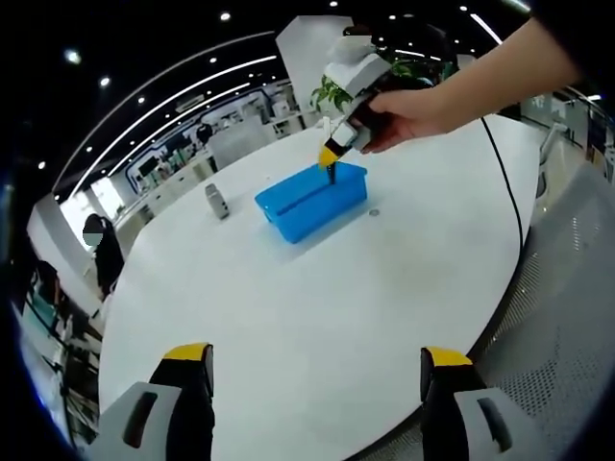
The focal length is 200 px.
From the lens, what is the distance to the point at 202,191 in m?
0.74

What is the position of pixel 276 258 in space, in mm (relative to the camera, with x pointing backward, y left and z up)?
(-293, 63, -14)

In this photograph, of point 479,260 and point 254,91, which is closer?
point 479,260

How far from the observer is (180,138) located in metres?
3.59

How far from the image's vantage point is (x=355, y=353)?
6.61 inches

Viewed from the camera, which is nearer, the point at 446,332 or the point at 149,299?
the point at 446,332

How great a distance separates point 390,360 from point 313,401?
0.08 metres

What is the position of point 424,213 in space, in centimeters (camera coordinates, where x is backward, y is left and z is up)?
(-27.2, -15.8, 5.3)

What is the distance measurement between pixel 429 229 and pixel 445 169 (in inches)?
8.28

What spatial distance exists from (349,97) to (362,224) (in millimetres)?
557

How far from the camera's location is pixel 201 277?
0.32 m

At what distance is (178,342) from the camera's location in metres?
0.23

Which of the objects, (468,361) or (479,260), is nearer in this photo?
(468,361)

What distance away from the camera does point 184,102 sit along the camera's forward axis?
3152 millimetres

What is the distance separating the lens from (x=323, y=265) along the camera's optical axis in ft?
0.84

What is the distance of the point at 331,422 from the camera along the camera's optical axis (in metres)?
0.13

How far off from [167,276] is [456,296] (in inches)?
20.28

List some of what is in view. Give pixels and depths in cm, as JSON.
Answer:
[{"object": "washer", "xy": [374, 211], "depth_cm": 30.6}]
